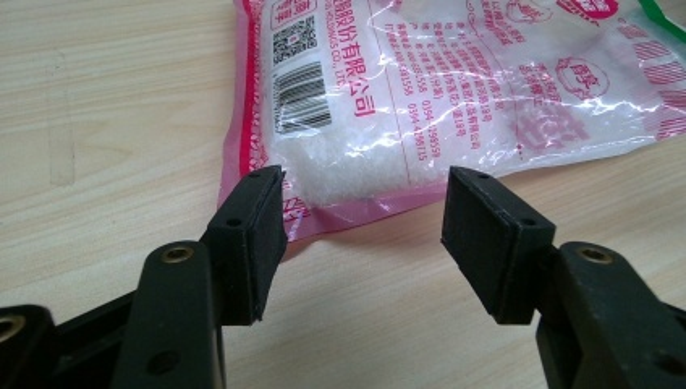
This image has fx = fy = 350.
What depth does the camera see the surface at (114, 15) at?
about 7.9 in
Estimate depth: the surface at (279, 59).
about 6.0 in
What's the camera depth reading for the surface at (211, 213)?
about 5.7 in
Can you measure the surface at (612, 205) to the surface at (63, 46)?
about 11.3 in
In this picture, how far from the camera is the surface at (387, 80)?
about 5.3 in
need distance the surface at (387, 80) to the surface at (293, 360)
about 4.2 in
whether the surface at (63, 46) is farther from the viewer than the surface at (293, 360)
yep
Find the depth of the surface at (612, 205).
about 6.4 in
